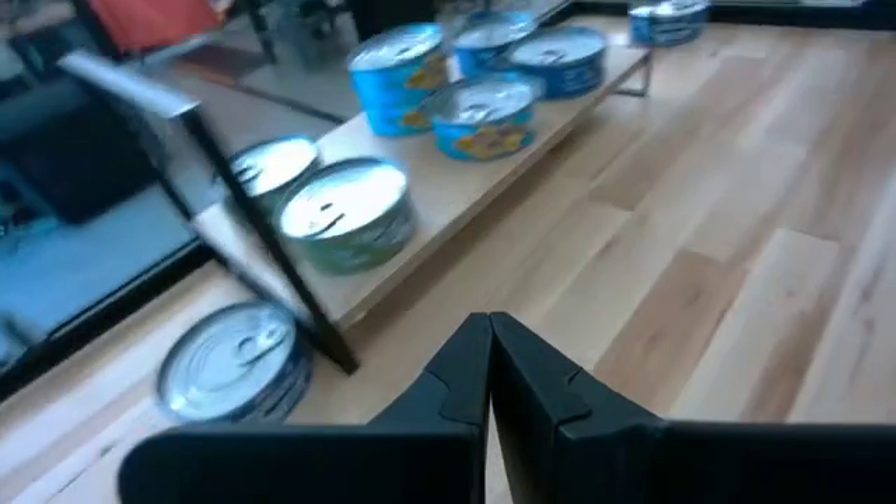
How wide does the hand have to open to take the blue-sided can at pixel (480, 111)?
about 75mm
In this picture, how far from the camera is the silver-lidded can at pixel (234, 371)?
about 263mm
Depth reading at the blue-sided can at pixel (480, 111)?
about 341mm
